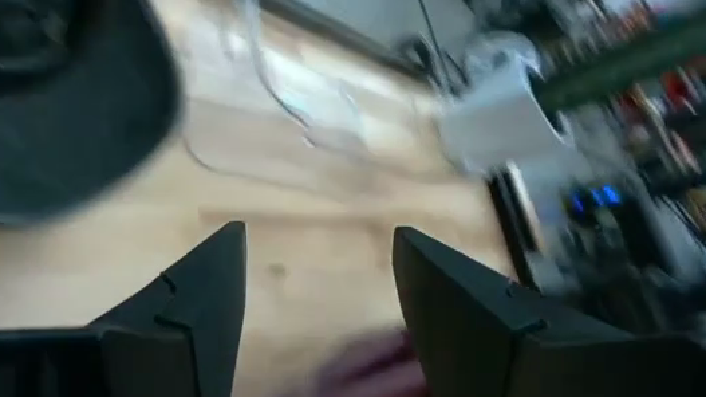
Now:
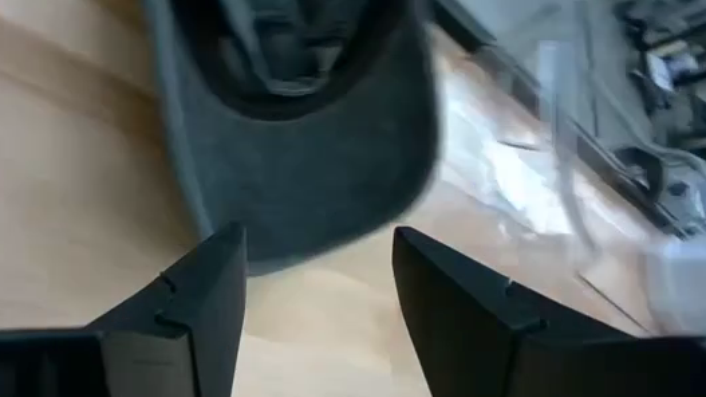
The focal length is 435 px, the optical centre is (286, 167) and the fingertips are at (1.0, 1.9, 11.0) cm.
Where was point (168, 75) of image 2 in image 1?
out of view
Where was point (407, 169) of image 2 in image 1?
[160, 101]
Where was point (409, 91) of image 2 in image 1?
[138, 38]
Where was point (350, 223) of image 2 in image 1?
[120, 160]
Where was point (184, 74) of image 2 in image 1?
out of view
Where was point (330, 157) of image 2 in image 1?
[83, 111]
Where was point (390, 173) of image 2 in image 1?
[146, 109]
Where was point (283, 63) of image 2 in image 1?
[16, 42]
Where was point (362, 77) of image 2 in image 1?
[93, 36]
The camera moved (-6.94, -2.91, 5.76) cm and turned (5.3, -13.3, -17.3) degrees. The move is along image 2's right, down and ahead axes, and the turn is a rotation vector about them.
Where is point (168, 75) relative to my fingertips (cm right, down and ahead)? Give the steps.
Match in image 1: out of view, so can't triangulate
Depth ≈ 14.9 cm
Right of the camera = (x − centre x) × depth / focal length = (168 − 286) × 14.9 / 435 = -4.0 cm
Down from the camera = (y − centre y) × depth / focal length = (75 − 167) × 14.9 / 435 = -3.2 cm
From the fingertips = (right, down, depth) − fingertips = (-4.0, -3.2, 14.9) − (1.0, 1.9, 11.0) = (-5.0, -5.1, 3.9) cm
Would the fingertips close on that exact spot? no
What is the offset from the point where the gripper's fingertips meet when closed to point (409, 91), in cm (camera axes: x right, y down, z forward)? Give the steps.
Match in image 1: (138, 38)
Lens distortion: small
Corrected for the turn = (138, 38) rotated by (-5.3, 13.3, 17.3) degrees = (281, 64)
Disparity in x = 281 − 409 = -128 px
Pixels from centre = 281 − 286 = -5 px
Depth = (focal length × move right − pixels from centre × move ahead) / disparity = (435 × (-6.94) − (-5) × 5.76) / (-128) = (-3018.9 − (-28.8)) / (-128) = -2990.1 / (-128) = 23.4 cm
Right of the camera = (x − centre x) × depth / focal length = (409 − 286) × 23.4 / 435 = 6.6 cm
Down from the camera = (y − centre y) × depth / focal length = (91 − 167) × 23.4 / 435 = -4.1 cm
From the fingertips = (right, down, depth) − fingertips = (6.6, -4.1, 23.4) − (1.0, 1.9, 11.0) = (5.6, -6.0, 12.4) cm
Would the fingertips close on that exact spot? no
